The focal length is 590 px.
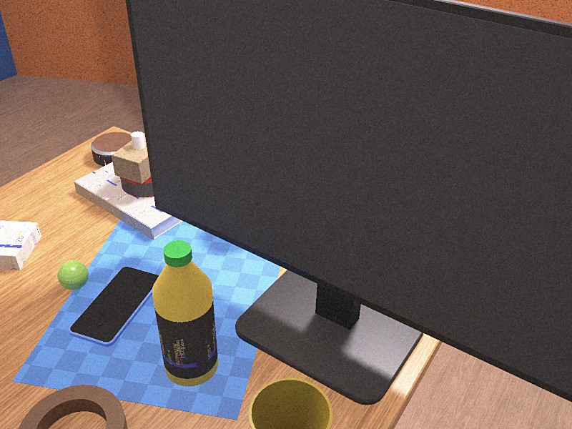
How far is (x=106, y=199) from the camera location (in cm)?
100.1

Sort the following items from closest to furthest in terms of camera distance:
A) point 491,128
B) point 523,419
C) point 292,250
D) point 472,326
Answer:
point 491,128, point 472,326, point 292,250, point 523,419

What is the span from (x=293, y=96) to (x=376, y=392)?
0.366 m

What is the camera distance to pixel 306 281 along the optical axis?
871mm

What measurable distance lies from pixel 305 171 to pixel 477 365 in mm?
1384

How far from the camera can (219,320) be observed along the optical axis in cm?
82.0

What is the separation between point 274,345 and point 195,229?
287mm

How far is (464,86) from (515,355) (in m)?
0.306

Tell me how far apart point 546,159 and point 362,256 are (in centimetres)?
24.9

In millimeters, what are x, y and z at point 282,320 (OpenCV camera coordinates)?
(-5, 144, 808)

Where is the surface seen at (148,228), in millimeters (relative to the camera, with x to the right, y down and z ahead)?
(-220, 22, 948)

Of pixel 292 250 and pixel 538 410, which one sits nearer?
pixel 292 250

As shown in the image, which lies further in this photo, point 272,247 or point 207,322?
point 272,247

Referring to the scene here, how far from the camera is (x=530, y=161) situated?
1.720 feet

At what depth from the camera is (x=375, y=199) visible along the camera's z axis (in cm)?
64.6

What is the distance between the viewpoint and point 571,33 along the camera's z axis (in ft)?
1.493

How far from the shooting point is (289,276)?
87.9 cm

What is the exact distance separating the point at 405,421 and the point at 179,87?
1283 millimetres

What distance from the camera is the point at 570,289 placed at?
1.855ft

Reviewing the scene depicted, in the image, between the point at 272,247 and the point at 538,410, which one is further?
the point at 538,410

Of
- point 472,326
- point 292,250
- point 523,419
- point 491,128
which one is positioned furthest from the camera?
point 523,419

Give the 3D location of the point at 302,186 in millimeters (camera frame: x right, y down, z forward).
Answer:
(19, -32, 699)

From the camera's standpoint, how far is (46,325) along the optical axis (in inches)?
31.84
